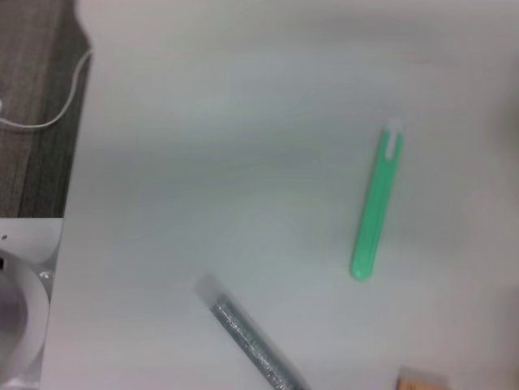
1. At what distance from the camera does the art knife at (377, 207) appear, in centimetres?
35.5cm or so.
2. Check the length of the art knife at (377, 207). Give it in centimetres.
Roughly 12.5cm at its longest.
3. Please work out how wide the art knife at (377, 207) is. Give it in centimetres.
Best guess: 1.6cm.
